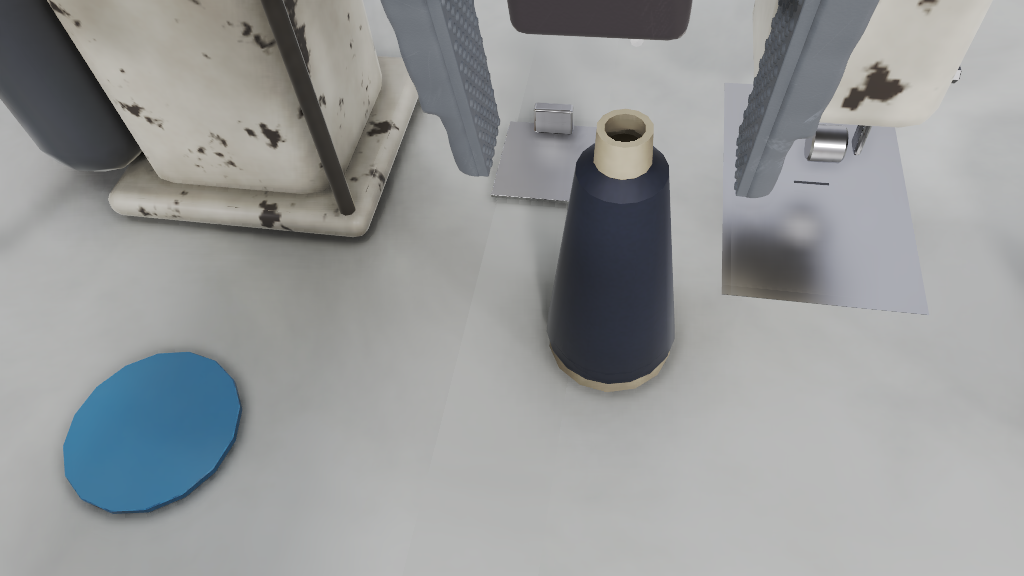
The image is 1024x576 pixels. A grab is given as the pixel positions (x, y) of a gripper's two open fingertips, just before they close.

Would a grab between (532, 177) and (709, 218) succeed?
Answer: Yes

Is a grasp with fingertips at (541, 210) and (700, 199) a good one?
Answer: Yes

